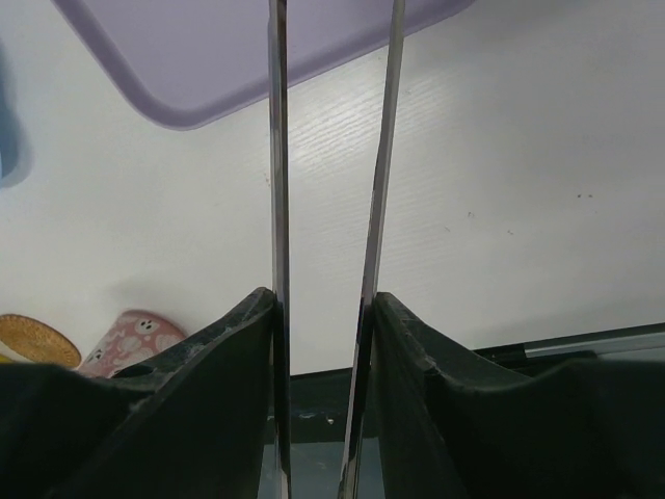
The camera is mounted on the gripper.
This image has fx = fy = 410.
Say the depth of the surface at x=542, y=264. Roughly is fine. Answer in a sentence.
The camera is separated from the surface at x=542, y=264 by 11 inches.
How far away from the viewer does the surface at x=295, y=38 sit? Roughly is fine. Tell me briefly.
The surface at x=295, y=38 is at a depth of 8 inches.
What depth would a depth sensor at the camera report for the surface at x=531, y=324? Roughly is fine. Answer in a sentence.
The camera is separated from the surface at x=531, y=324 by 13 inches.
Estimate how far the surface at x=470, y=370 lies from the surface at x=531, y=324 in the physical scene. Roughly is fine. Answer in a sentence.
In the real scene, the surface at x=531, y=324 and the surface at x=470, y=370 are separated by 11 inches, point to point.
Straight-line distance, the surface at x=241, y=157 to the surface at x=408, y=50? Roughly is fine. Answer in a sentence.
In the real scene, the surface at x=241, y=157 and the surface at x=408, y=50 are separated by 5 inches, point to point.
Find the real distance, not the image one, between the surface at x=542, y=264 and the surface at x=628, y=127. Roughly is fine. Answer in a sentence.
The estimated distance from the surface at x=628, y=127 to the surface at x=542, y=264 is 4 inches.
